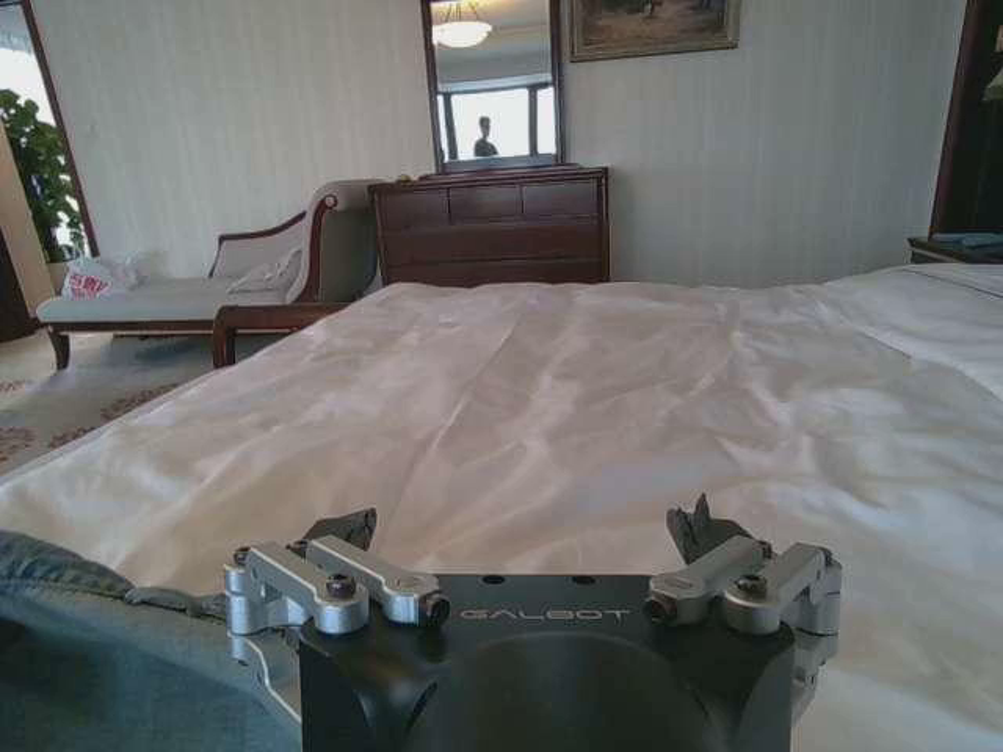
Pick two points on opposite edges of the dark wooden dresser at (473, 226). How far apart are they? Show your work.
Physical span ~ 112.8 cm
Edge pixels: (377, 229), (606, 224)
Span in the image = sqrt((606 - 377)**2 + (229 - 224)**2) = 229 px
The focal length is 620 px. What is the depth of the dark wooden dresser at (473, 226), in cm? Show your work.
Depth = focal length * physical span / span in the image = 620 * 112.8 / 229 = 305.4 cm
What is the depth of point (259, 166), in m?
3.553
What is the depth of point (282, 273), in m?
3.038
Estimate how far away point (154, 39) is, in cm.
341.9
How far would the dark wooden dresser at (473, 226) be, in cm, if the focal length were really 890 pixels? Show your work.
Depth = focal length * physical span / span in the image = 890 * 112.8 / 229 = 438.4 cm
